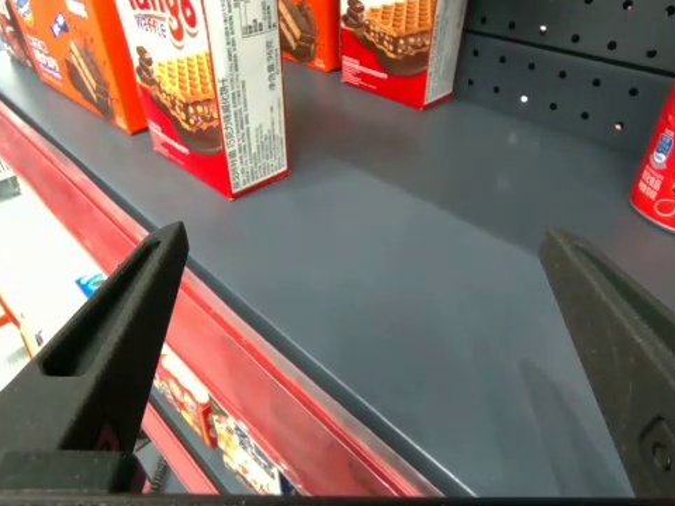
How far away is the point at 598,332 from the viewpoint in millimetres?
99

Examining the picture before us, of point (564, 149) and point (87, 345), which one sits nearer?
point (87, 345)

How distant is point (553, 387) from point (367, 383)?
6.9 centimetres

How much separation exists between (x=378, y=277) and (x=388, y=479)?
89 mm

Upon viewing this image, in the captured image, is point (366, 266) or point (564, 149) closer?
point (366, 266)

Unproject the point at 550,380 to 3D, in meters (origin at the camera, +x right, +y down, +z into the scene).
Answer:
(0.081, 0.048, 0.174)

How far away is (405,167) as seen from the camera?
0.277 meters

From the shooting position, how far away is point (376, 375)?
17.6cm

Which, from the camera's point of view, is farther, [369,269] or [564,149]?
[564,149]

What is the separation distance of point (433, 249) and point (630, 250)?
9.7cm

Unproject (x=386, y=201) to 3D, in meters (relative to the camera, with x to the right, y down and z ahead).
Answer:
(0.027, -0.028, 0.253)

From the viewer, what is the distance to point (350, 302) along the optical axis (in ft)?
0.662

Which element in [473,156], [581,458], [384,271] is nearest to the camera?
[581,458]

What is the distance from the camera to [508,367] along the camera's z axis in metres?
0.178

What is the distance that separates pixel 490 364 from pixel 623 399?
0.090m

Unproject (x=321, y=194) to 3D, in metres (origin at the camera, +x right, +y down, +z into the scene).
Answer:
(-0.009, -0.033, 0.258)

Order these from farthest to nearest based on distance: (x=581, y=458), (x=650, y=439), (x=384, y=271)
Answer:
(x=384, y=271) → (x=581, y=458) → (x=650, y=439)

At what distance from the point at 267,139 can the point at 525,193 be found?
0.479 ft

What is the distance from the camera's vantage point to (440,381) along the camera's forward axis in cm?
17.3

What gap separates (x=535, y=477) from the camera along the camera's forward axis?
14.9 centimetres

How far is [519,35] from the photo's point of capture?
1.062 ft

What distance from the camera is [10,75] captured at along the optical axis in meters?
0.404

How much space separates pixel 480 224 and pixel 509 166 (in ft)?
0.201
